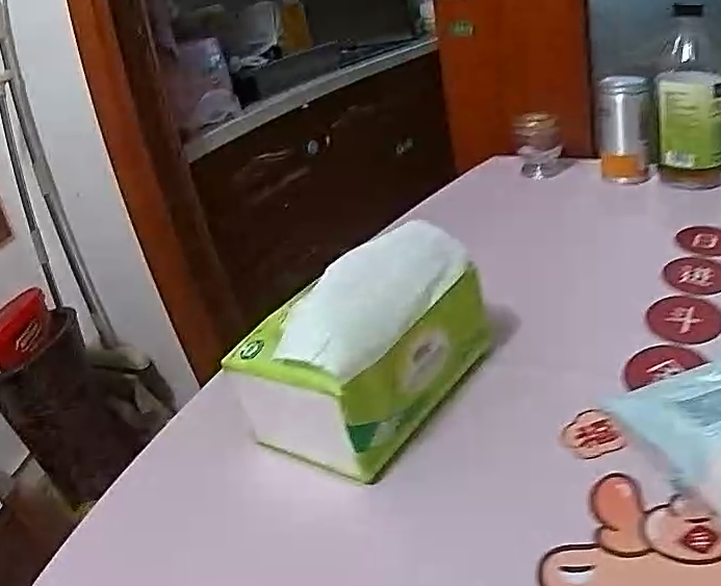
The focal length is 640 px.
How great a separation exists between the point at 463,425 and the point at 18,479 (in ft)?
4.561

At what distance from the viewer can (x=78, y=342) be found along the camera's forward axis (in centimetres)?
125.3

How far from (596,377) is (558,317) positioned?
76 mm

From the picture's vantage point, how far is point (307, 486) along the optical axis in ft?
1.127

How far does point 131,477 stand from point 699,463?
34.5cm

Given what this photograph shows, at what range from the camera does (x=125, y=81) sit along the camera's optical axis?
42.94 inches

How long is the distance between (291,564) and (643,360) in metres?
0.241

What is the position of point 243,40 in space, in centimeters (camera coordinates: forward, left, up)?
(157.7, 33.2, 66.7)

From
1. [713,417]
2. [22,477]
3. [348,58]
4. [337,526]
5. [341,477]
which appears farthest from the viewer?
[348,58]

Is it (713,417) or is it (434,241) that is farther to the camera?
(434,241)

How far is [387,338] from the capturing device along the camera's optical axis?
1.067 ft

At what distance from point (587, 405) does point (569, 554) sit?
107 millimetres

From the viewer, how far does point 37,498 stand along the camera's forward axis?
4.273 feet

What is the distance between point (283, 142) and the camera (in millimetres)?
1558

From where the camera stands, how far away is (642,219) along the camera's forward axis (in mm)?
550

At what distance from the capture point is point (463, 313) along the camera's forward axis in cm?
37.5

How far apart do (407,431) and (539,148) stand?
1.462 ft

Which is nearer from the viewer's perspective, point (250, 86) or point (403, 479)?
point (403, 479)

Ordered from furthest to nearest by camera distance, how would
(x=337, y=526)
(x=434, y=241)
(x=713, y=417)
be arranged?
(x=434, y=241) → (x=337, y=526) → (x=713, y=417)

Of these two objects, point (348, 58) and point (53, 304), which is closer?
point (53, 304)

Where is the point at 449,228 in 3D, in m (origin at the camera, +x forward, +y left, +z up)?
(0.608, -0.083, 0.062)

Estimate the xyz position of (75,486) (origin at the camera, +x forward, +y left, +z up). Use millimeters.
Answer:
(1284, 653, -374)

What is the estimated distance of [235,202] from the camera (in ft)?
4.703
